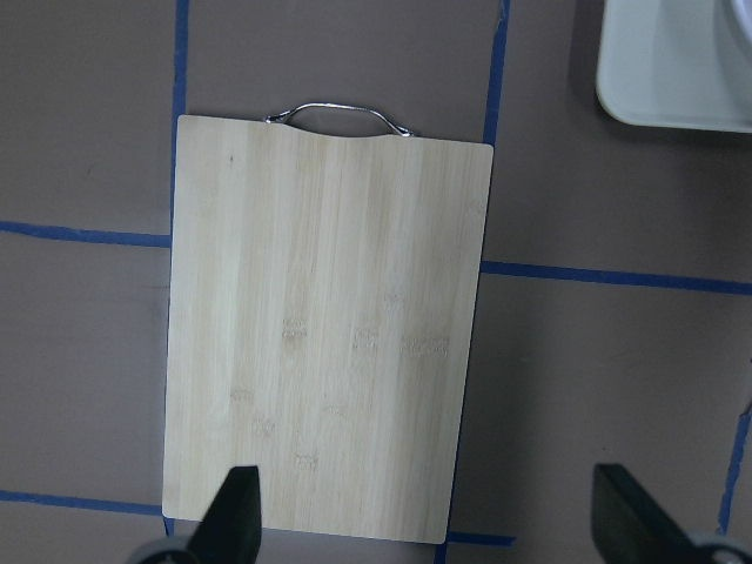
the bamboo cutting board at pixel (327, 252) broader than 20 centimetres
Yes.

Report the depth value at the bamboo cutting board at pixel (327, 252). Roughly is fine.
43 centimetres.

